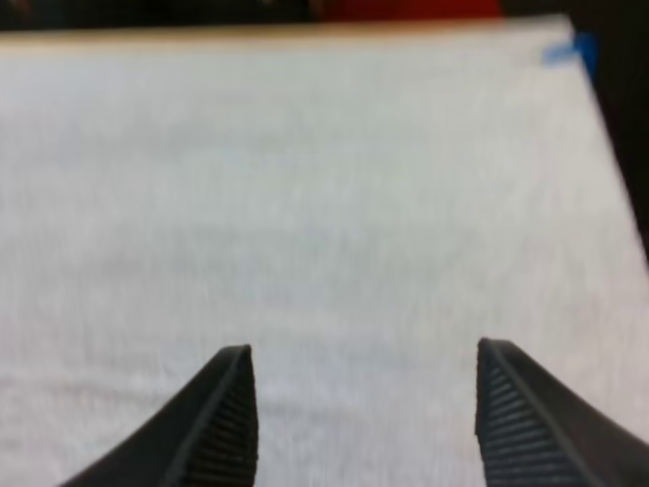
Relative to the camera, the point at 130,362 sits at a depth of 0.417 m.
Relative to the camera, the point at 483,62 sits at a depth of 0.618 m.
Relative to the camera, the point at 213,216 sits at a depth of 0.503 m.
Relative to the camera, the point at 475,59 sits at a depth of 0.623 m.
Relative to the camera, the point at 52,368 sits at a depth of 0.421 m.
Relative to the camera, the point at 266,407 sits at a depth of 0.382 m.
